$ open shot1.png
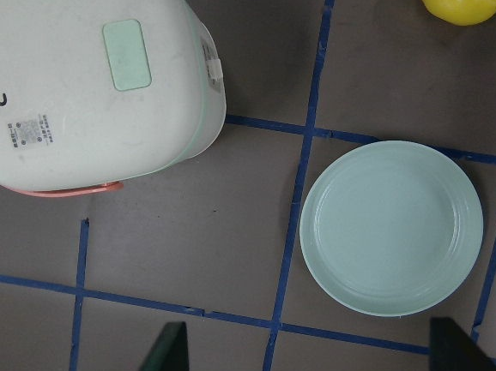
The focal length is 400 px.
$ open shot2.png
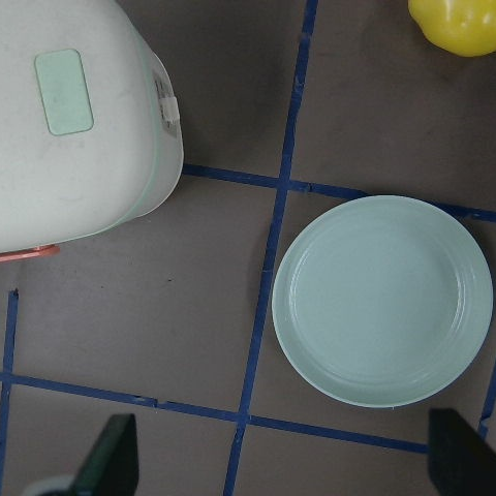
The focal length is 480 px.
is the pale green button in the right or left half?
left
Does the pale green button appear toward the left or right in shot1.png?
left
